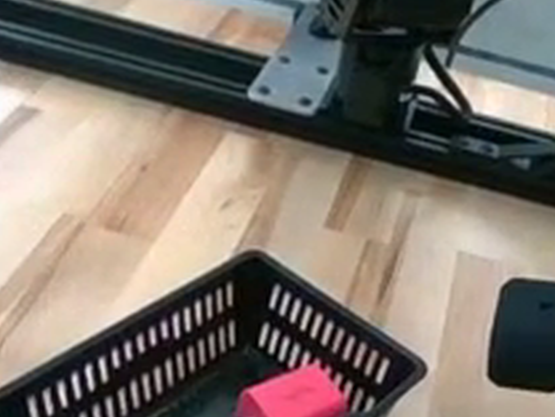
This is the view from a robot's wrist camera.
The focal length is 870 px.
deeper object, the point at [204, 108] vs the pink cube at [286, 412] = point at [204, 108]
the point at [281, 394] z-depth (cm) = 39
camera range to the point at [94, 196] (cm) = 56
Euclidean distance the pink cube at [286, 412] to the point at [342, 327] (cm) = 5
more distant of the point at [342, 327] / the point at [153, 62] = point at [153, 62]
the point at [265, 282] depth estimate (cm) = 44
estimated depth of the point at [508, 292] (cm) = 40
